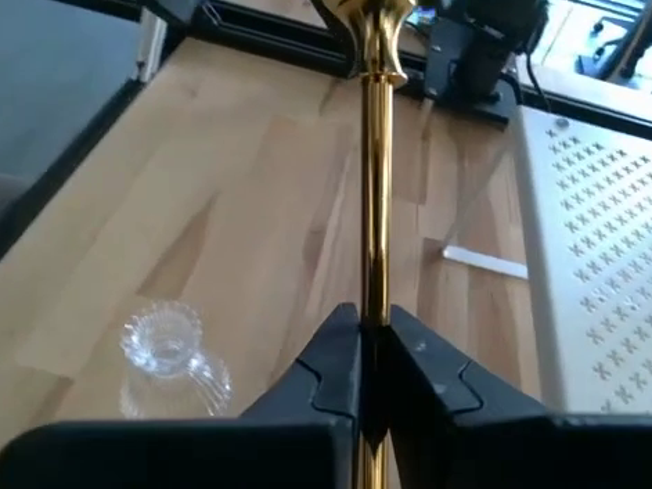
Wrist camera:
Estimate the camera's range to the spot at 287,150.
18.2in
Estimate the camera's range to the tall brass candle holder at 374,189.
3.8in
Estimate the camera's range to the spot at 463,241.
16.7in
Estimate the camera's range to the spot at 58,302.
12.6in
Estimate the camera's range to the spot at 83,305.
12.7in
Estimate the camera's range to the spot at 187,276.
13.9in
